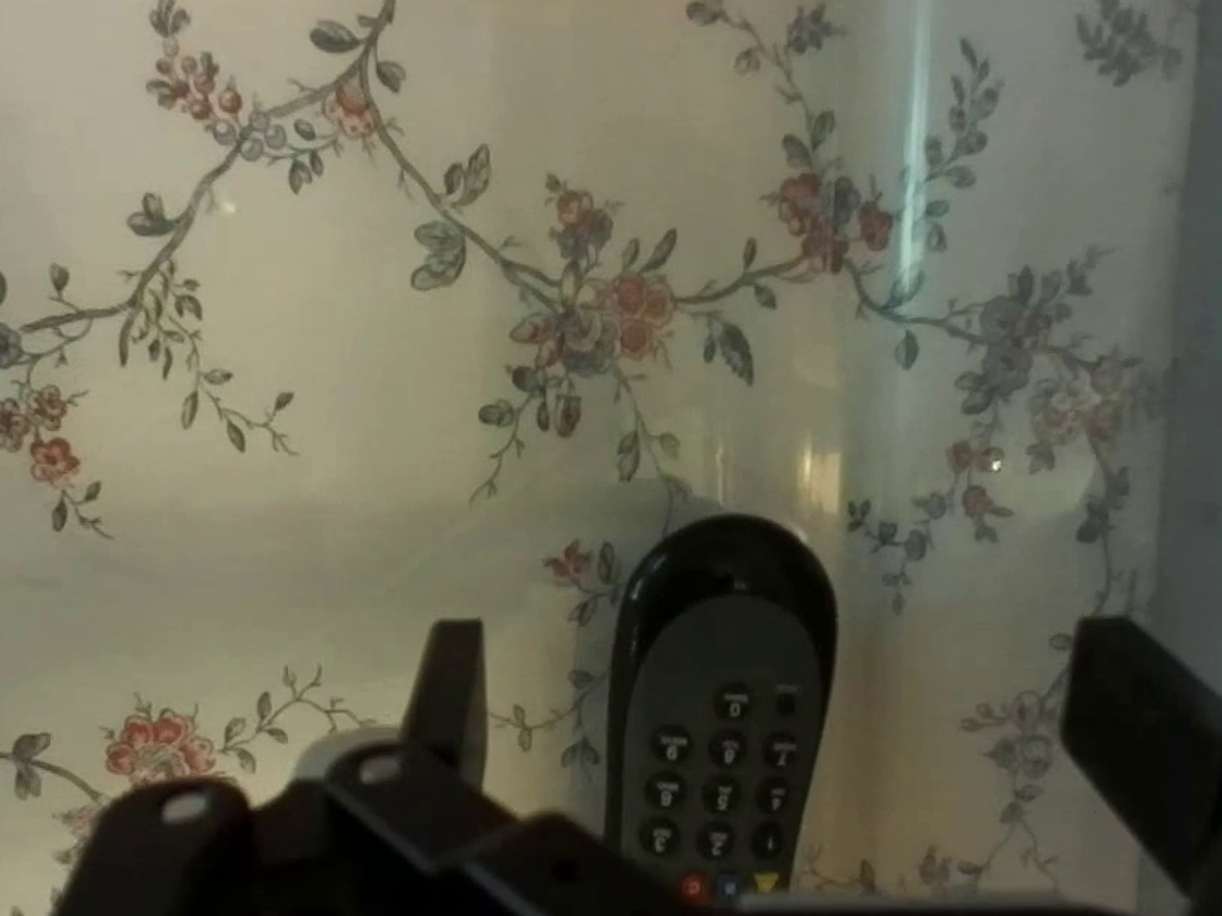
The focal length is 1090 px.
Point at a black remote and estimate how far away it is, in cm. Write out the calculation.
Position in the image: (728, 612)
Edge pixels: (611, 695), (823, 721)
Span in pixels = sqrt((823 - 611)^2 + (721 - 695)^2) = 214 px
True span: about 4.6 cm
Distance = focal length * true span / span in pixels = 1090 * 4.6 / 214 = 23.4 cm
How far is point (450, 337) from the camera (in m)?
0.244
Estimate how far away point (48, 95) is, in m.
0.222
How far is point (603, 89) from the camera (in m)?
0.245
